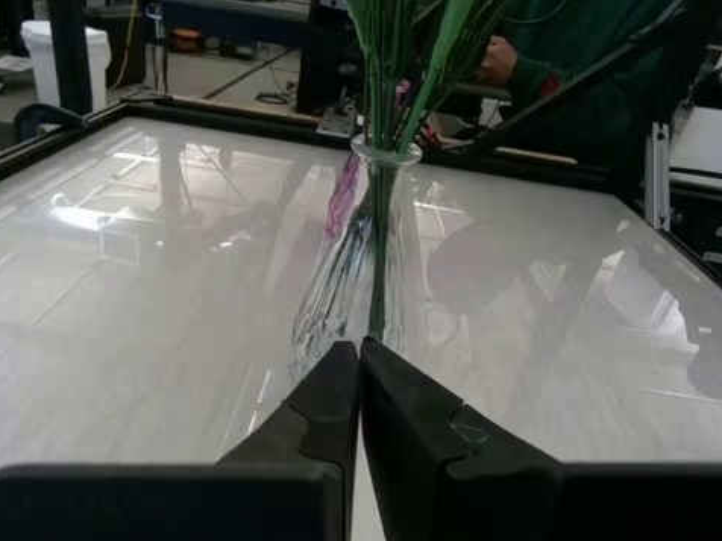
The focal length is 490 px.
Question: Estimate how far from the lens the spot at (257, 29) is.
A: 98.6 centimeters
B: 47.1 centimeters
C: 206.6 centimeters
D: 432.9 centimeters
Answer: A

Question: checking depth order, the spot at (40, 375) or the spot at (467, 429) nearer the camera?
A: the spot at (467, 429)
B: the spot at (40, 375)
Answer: A

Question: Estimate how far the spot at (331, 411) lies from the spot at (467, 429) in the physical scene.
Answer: 1.9 centimeters

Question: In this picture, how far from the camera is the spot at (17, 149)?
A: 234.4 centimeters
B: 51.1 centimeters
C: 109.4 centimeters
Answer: B

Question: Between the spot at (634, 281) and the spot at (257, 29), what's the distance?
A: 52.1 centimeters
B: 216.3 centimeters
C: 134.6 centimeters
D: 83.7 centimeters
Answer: D

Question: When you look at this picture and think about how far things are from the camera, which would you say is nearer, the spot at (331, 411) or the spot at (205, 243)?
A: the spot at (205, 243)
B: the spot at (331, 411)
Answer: B

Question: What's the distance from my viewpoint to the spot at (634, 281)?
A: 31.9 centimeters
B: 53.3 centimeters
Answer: B

